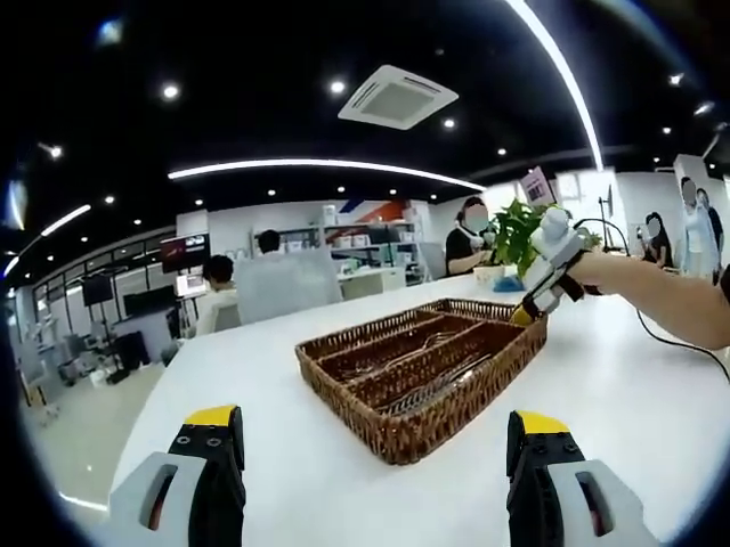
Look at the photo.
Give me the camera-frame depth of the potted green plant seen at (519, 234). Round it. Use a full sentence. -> The picture puts the potted green plant seen at (519, 234) at a depth of 65 cm.
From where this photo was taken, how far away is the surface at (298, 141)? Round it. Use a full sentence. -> In camera coordinates, the surface at (298, 141) has a depth of 278 cm.
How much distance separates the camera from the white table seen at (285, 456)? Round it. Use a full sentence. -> Seen from the camera, the white table seen at (285, 456) lies at a depth of 18 cm.
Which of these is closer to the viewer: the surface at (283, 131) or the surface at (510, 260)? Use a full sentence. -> In the comparison between the surface at (283, 131) and the surface at (510, 260), the closer to the camera is the surface at (510, 260).
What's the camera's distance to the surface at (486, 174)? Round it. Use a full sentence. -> The estimated depth of the surface at (486, 174) from the camera is 447 cm.
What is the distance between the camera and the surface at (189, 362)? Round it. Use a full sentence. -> The distance from the camera to the surface at (189, 362) is 43 cm.
